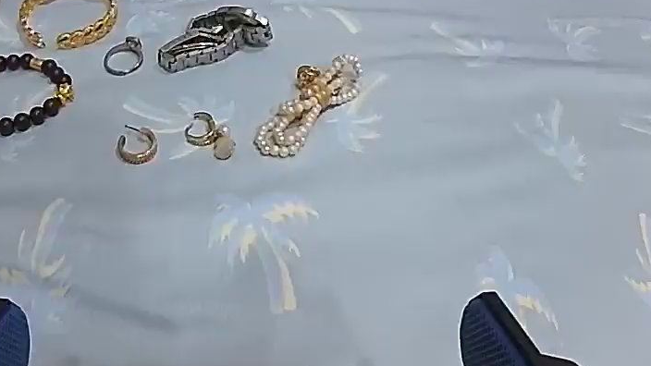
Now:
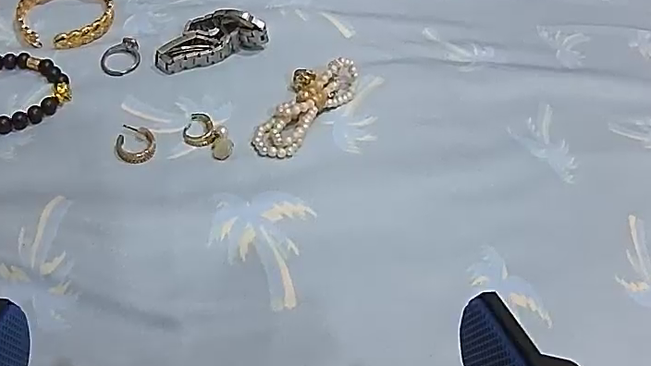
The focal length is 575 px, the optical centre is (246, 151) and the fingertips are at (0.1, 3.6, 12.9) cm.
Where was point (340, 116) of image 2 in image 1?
[344, 114]
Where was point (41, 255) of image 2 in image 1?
[41, 258]
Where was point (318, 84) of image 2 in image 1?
[322, 81]
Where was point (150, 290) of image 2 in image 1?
[149, 292]
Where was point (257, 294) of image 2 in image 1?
[257, 296]
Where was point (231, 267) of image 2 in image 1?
[231, 269]
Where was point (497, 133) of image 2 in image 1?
[504, 130]
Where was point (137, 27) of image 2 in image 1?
[140, 26]
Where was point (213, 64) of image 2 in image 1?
[216, 62]
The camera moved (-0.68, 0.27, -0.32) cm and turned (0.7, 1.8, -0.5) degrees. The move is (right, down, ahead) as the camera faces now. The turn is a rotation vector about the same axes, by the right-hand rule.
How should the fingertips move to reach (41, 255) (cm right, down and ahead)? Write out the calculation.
In image 1: (41, 258)
Lens distortion: large, but it mostly cancels out here
Without the rotation = (41, 258) rotated by (-0.7, -1.8, 0.5) degrees = (19, 265)
Disparity in x = 19 - 41 = -22 px
Pixels from centre = 19 - 246 = -227 px
Depth = (focal length * move right - pixels from centre * move ahead) / disparity = (575 * (-0.68) - (-227) * (-0.32)) / (-22) = (-391 - 72.64) / (-22) = -463.64 / (-22) = 21.1 cm
Right of the camera ~ -8.0 cm
Down from the camera ~ 4.1 cm
Offset = (right, down, depth) - fingertips = (-8.0, 4.1, 21.1) - (0.1, 3.6, 12.9) = (-8.1, 0.5, 8.2) cm
Between the fingers? no
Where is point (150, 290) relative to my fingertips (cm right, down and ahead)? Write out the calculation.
In image 1: (149, 292)
Lens distortion: small
Without the rotation = (149, 292) rotated by (-0.7, -1.8, 0.5) degrees = (129, 299)
Disparity in x = 129 - 150 = -21 px
Pixels from centre = 129 - 246 = -117 px
Depth = (focal length * move right - pixels from centre * move ahead) / disparity = (575 * (-0.68) - (-117) * (-0.32)) / (-21) = (-391 - 37.44) / (-21) = -428.44 / (-21) = 20.4 cm
Right of the camera ~ -3.5 cm
Down from the camera ~ 5.1 cm
Offset = (right, down, depth) - fingertips = (-3.5, 5.1, 20.4) - (0.1, 3.6, 12.9) = (-3.6, 1.5, 7.5) cm
Between the fingers? no
